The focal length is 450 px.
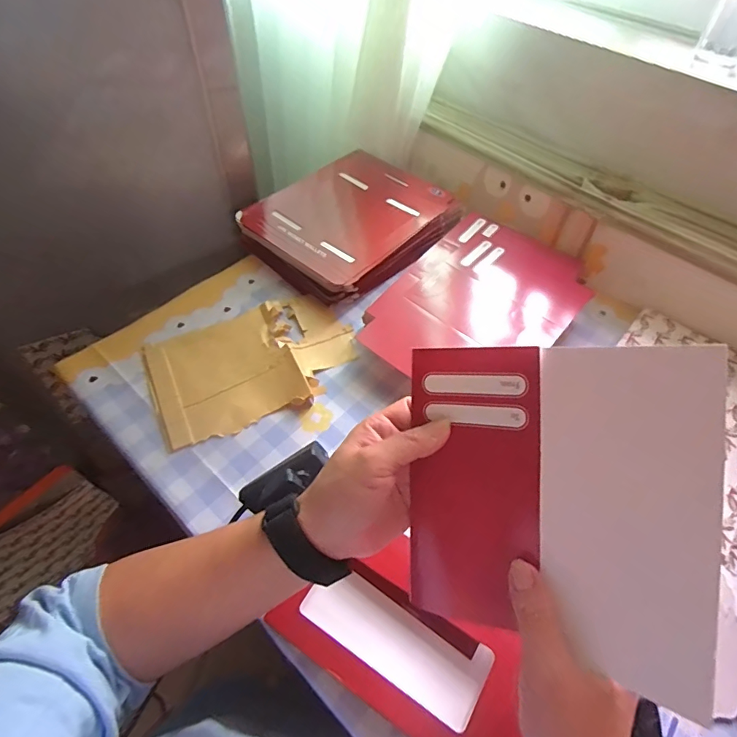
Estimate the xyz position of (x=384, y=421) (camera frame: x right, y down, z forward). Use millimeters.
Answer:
(11, 37, 319)

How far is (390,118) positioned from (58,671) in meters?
0.722

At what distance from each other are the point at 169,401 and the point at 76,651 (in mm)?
252

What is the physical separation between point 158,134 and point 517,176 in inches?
33.83

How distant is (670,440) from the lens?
0.229 metres

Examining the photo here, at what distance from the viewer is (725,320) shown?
535 mm

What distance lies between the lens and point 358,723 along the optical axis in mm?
336

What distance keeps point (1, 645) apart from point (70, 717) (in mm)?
61

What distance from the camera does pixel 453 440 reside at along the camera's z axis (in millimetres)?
300

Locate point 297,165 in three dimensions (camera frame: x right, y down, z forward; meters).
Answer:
(-0.145, -0.414, 0.924)

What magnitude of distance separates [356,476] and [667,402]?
0.175m

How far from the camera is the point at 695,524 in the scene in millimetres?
218

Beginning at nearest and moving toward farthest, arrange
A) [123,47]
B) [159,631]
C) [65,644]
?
[65,644] → [159,631] → [123,47]

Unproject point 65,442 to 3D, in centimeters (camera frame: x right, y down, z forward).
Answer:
(-64.0, 15.6, 95.7)

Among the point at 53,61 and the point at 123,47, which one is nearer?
the point at 53,61

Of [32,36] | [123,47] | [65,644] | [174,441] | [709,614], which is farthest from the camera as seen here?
[123,47]

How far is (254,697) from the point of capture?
517mm

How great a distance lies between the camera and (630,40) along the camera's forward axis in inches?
23.08

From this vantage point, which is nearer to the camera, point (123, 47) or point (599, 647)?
point (599, 647)

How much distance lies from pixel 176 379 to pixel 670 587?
461 mm

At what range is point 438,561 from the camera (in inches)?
12.03

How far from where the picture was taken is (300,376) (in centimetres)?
49.4

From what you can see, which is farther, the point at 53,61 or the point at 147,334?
the point at 53,61
